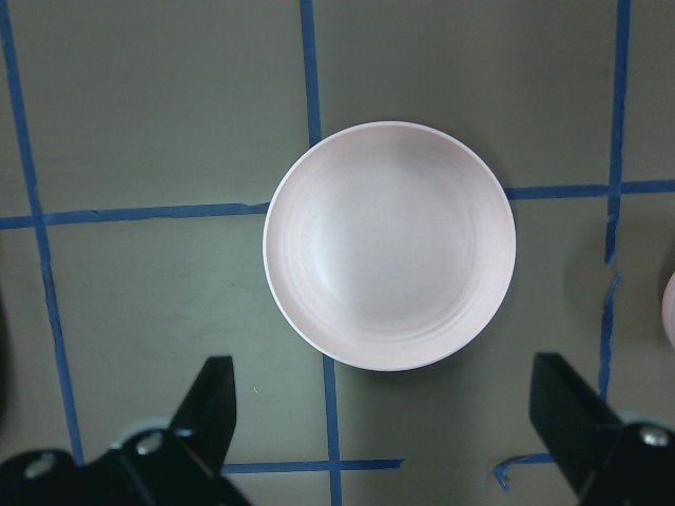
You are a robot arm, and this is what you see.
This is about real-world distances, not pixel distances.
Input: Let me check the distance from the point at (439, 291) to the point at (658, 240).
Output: 186 millimeters.
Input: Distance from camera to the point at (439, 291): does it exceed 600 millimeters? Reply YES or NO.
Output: NO.
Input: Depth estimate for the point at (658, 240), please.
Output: 408 millimeters.
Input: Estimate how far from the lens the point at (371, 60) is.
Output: 388 millimeters.
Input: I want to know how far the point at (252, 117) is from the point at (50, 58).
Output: 169 millimeters.
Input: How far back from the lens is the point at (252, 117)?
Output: 400 millimeters.
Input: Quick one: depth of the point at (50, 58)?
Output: 395 millimeters.
